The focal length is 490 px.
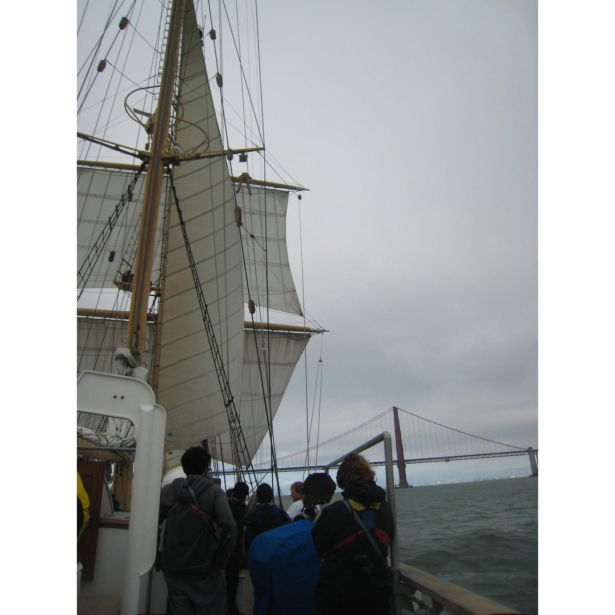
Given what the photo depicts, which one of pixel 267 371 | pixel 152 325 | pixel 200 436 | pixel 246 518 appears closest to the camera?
pixel 246 518

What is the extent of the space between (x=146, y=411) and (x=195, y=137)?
8223mm

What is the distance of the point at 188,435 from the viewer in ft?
27.4

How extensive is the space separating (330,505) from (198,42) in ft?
31.3

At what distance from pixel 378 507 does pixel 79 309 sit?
75.0ft

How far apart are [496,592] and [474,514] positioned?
992cm

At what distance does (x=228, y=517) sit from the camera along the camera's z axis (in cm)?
244

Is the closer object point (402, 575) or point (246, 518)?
point (402, 575)

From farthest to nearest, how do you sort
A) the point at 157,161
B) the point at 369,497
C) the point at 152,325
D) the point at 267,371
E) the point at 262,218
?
the point at 262,218 > the point at 152,325 > the point at 267,371 > the point at 157,161 > the point at 369,497

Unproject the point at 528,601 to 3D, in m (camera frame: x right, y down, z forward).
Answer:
(0.66, 0.88, 1.48)

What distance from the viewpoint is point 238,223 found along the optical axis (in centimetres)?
877

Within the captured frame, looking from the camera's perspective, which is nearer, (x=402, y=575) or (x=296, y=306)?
(x=402, y=575)

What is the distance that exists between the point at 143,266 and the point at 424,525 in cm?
746

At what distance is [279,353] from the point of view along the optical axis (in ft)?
97.4

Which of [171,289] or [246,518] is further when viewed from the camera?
[171,289]

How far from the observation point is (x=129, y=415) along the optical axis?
8.26 ft

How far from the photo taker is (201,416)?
845 centimetres

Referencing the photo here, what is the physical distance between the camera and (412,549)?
4785mm

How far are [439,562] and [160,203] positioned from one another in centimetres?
1868

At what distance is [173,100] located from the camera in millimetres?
9375

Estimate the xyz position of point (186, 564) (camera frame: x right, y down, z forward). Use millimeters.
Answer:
(-594, 1262, 2424)

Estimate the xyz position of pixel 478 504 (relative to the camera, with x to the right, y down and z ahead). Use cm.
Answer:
(599, 692, 1731)

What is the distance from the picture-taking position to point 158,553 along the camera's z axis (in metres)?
2.54
